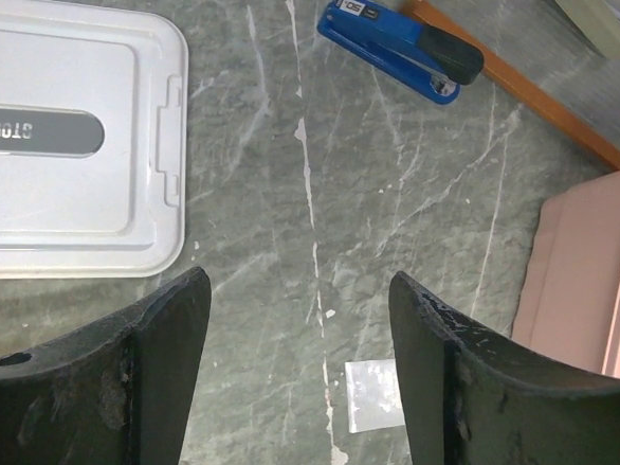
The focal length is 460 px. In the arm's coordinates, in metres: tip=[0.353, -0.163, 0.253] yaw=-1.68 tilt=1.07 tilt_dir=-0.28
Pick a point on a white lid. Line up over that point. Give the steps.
White lid: pixel (7, 137)
Spot straight below the gripper: (224, 286)
Error right in the image ≈ -0.164 m
Error up in the image ≈ 0.106 m
Image right, in the arm's axes = (cos(yaw), sin(yaw)) = (cos(-1.68), sin(-1.68)) = (-0.109, -0.994)
Image up, in the arm's axes = (-sin(yaw), cos(yaw)) = (0.994, -0.109)
Move = error right × image right + error up × image up = -0.164 × (-0.109, -0.994) + 0.106 × (0.994, -0.109) = (0.123, 0.151) m
Target = tip + move = (0.353, -0.163) + (0.123, 0.151) = (0.476, -0.012) m
Distance to move = √(0.123² + 0.151²) = 0.195 m
Lined up already (within 0.02 m)? 0.195 ≥ 0.02, so no
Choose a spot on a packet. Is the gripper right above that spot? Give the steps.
Packet: pixel (369, 393)
Spot straight below the gripper: (224, 286)
Error right in the image ≈ 0.130 m
Error up in the image ≈ -0.092 m
Image right, in the arm's axes = (cos(yaw), sin(yaw)) = (cos(-1.68), sin(-1.68)) = (-0.109, -0.994)
Image up, in the arm's axes = (-sin(yaw), cos(yaw)) = (0.994, -0.109)
Move = error right × image right + error up × image up = 0.130 × (-0.109, -0.994) + (-0.092) × (0.994, -0.109) = (-0.106, -0.119) m
Target = tip + move = (0.353, -0.163) + (-0.106, -0.119) = (0.247, -0.282) m
Distance to move = √((-0.106)² + (-0.119)²) = 0.159 m
Lined up (within 0.02 m)? 0.159 ≥ 0.02, so no
